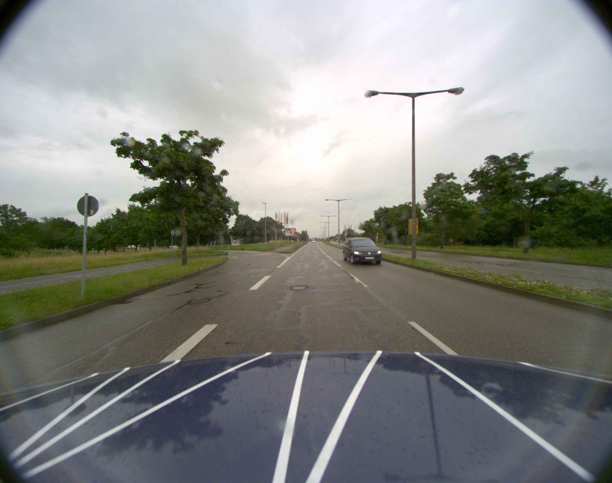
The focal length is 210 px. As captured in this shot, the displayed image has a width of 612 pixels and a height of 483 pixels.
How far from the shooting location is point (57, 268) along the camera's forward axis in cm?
1263

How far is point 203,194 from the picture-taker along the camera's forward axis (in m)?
14.7

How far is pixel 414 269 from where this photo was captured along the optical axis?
10.8 meters

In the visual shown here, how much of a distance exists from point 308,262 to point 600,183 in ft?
143

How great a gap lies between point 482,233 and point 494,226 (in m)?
9.17

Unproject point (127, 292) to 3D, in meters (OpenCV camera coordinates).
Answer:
(-6.10, 1.64, 7.30)

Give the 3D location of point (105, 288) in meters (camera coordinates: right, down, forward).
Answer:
(-6.88, 1.51, 7.31)

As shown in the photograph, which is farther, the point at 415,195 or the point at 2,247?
the point at 2,247

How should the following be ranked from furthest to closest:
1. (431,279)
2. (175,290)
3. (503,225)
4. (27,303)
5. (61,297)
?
(503,225), (431,279), (175,290), (61,297), (27,303)

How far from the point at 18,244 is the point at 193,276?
68.5 metres

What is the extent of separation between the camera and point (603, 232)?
28648mm

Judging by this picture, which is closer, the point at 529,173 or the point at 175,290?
the point at 175,290

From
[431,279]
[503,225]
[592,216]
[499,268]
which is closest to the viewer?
[431,279]

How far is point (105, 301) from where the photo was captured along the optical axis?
19.8 ft

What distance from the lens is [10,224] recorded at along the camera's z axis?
2116 inches

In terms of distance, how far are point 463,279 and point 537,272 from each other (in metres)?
6.60

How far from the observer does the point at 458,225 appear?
39.6m

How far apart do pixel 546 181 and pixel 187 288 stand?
25.1m

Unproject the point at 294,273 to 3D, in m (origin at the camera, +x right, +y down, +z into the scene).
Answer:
(-0.68, 1.59, 11.65)

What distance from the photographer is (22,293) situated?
643 cm

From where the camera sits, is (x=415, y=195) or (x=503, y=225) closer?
(x=415, y=195)

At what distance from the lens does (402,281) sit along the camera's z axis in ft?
27.6

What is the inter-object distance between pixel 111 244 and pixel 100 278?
88515mm
